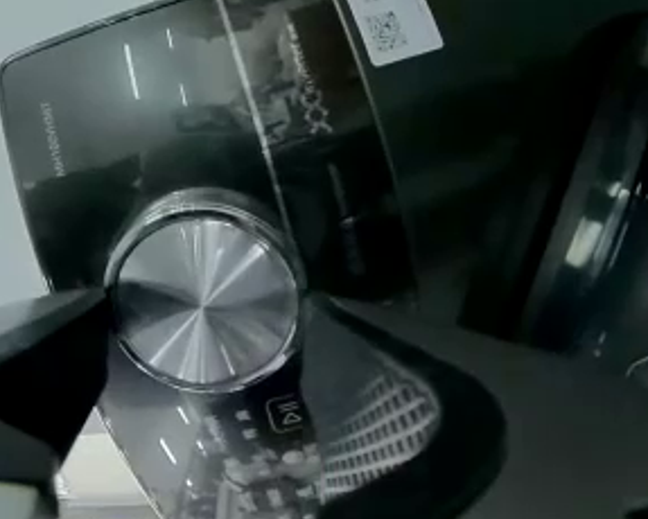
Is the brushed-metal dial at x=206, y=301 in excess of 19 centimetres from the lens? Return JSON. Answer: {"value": false}
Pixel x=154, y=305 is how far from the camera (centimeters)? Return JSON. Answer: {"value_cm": 9.5}
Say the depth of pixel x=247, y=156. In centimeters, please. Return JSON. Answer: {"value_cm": 10.3}
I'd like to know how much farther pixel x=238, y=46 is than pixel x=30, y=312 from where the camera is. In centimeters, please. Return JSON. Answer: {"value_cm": 2.8}
